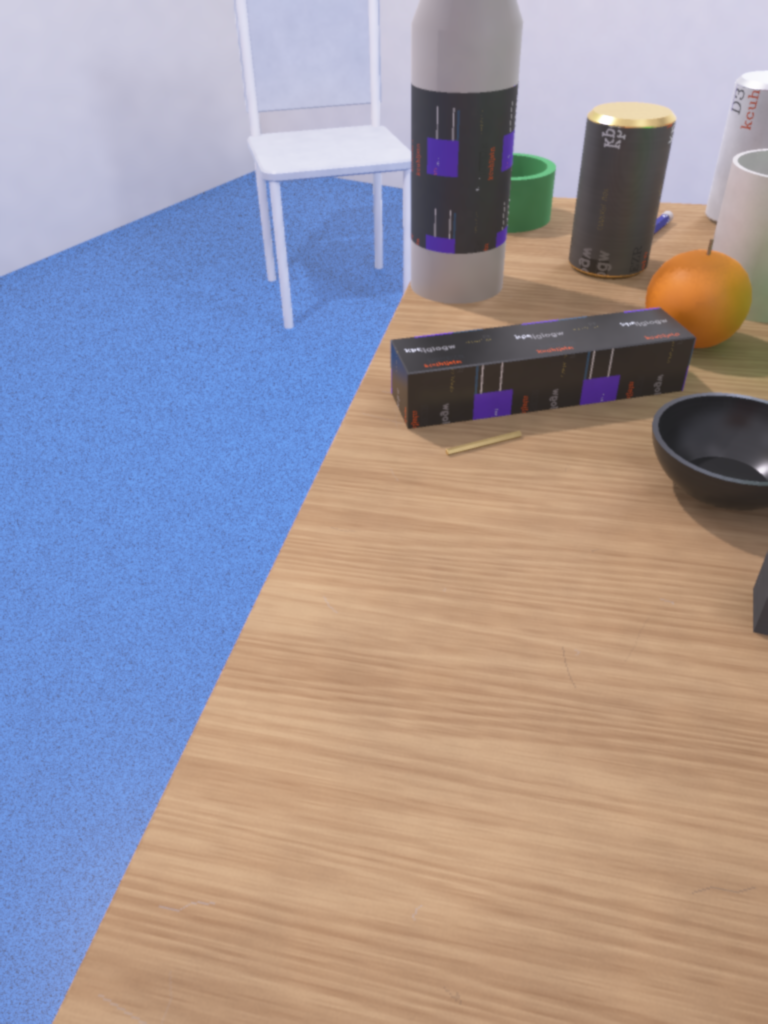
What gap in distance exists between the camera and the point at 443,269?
0.609m

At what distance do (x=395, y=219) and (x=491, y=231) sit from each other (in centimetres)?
274.9

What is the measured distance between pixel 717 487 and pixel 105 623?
4.252 ft

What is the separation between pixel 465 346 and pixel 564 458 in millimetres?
93

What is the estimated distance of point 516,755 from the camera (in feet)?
0.994

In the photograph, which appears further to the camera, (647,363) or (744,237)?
(744,237)

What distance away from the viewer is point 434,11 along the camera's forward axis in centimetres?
51.2

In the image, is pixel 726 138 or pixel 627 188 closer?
pixel 627 188

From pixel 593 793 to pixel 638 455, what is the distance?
0.227 metres

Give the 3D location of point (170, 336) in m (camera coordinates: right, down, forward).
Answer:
(-0.647, -0.532, 2.390)

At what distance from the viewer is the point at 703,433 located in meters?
0.450

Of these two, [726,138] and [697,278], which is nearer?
[697,278]

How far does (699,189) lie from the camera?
287.0cm

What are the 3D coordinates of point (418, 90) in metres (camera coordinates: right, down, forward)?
(0.024, -0.292, 0.546)

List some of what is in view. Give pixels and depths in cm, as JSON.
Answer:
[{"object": "box", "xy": [538, 366], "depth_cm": 47.5}]

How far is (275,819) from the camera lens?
0.284 m

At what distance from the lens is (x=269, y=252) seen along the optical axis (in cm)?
264.2

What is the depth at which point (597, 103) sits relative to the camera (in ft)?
9.476
